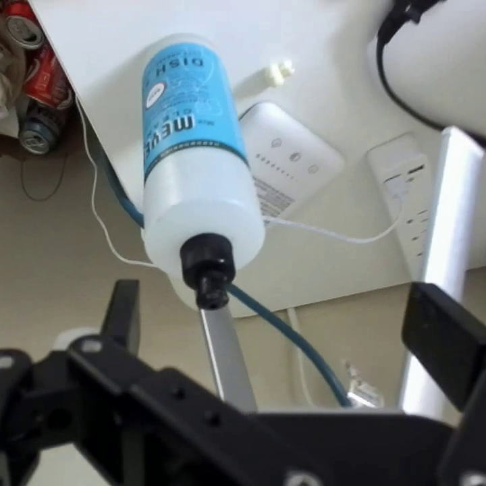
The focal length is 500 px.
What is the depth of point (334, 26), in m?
0.35
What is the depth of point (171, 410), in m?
0.09
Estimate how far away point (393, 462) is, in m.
0.08
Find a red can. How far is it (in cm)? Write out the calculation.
Location: (48, 90)
Endpoints: (32, 59), (58, 108)
Apparent size = √((58 − 32)² + (108 − 59)²) = 55 px
Physical size ≈ 8.2 cm
Distance = focal length × physical size / apparent size = 500 × 8.2 / 55 = 74.5 cm
